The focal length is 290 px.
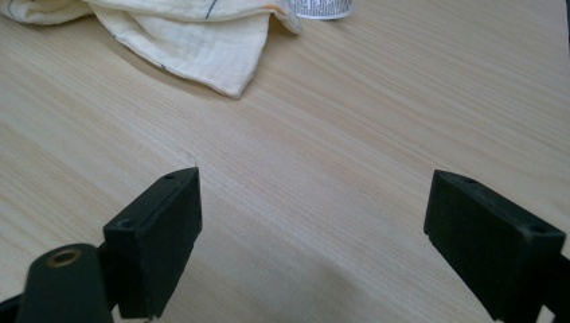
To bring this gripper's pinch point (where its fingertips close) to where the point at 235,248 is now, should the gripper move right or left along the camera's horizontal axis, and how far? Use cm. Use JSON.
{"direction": "left", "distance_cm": 3.0}

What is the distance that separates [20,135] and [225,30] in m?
0.123

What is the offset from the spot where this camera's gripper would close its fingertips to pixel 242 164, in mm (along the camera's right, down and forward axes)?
(-30, -5, 35)

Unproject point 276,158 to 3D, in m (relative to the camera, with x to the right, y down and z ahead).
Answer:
(-0.004, -0.002, 0.153)

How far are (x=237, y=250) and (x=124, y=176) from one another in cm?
6.2

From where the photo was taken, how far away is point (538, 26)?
0.297 meters

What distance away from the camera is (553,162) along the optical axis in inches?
7.58

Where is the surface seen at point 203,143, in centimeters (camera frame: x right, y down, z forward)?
(-4.1, -0.9, 15.0)

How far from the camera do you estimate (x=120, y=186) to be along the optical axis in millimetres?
130

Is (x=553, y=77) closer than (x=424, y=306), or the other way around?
(x=424, y=306)

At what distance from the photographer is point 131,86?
0.528 ft

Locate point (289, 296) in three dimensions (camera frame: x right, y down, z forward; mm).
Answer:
(2, 55, 119)

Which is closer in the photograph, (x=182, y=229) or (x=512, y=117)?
(x=182, y=229)

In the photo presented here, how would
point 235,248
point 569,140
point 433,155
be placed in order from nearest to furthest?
point 235,248 → point 433,155 → point 569,140

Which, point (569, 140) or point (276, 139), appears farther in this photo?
point (569, 140)

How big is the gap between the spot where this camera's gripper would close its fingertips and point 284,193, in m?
0.033

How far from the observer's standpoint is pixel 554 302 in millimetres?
61

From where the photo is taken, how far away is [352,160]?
16.2 cm

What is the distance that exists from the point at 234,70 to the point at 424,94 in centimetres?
13.2

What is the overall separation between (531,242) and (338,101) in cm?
13.8

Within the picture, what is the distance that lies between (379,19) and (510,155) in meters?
0.147

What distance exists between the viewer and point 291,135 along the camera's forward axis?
0.164 m

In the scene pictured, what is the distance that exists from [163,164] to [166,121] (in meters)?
0.026

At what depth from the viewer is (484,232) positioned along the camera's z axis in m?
0.072

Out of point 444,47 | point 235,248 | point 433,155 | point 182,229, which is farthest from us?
point 444,47

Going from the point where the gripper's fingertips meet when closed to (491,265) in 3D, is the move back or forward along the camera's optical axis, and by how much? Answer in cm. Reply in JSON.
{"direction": "back", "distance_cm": 4.2}

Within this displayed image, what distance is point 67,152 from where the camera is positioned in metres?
0.134
